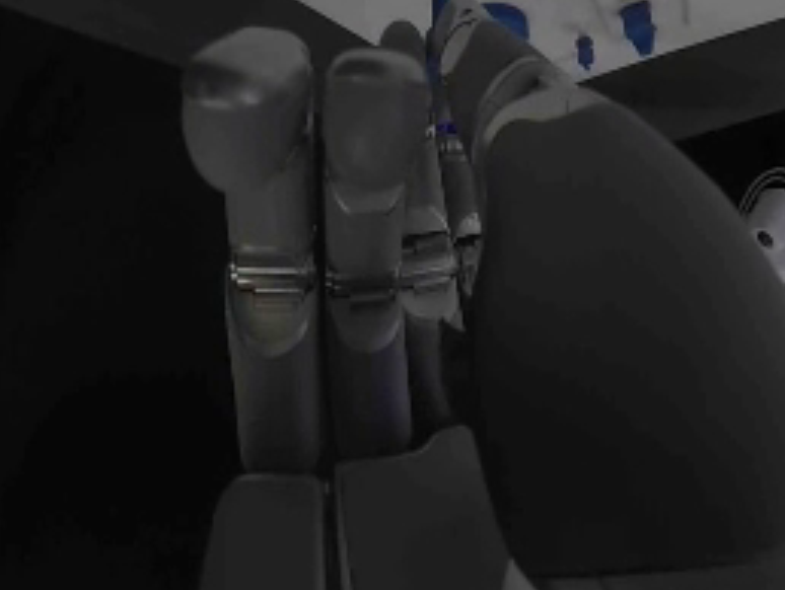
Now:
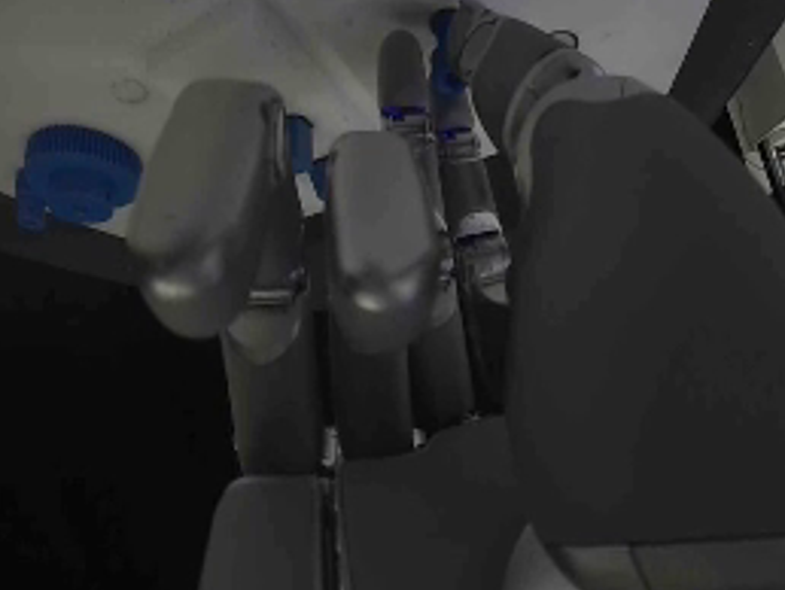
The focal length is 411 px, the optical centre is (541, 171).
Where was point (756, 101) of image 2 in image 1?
out of view
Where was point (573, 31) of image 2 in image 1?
out of view
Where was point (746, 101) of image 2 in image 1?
out of view
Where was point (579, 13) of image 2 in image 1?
out of view
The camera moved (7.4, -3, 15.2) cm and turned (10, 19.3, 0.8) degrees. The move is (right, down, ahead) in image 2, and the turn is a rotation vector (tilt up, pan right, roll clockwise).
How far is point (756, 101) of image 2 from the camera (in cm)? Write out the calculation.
Same point in image 1: out of view, so can't triangulate
Depth ≈ 142.0 cm
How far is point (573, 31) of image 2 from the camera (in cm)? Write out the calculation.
Same point in image 1: out of view, so can't triangulate
Depth ≈ 16.7 cm
